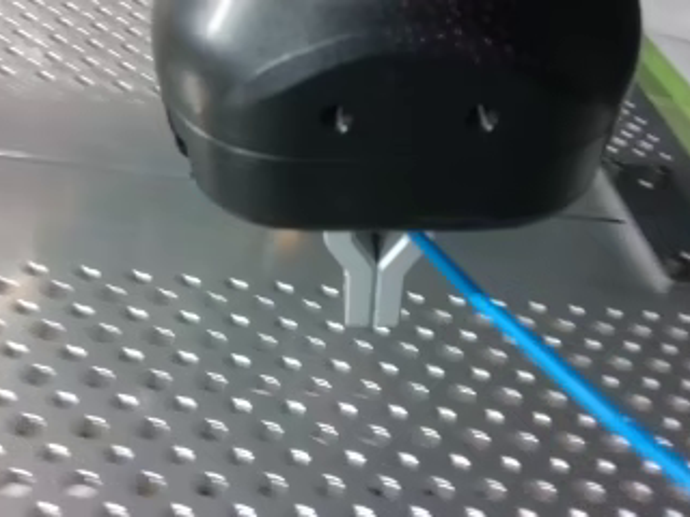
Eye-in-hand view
the surface at <149, 369> camera distance: 9.4 inches
est. distance the surface at <673, 194> to the surface at <61, 201>: 13.4 inches
spatial distance the surface at <643, 274> to the surface at <42, 238>: 11.4 inches
the surface at <61, 201> depth: 11.4 inches
distance camera to the surface at <673, 194>: 15.7 inches
the surface at <643, 274> range from camera: 13.6 inches
farther of the surface at <617, 464> and the surface at <576, 298>: the surface at <576, 298>
the surface at <149, 369>–the surface at <617, 464> distance: 7.2 inches
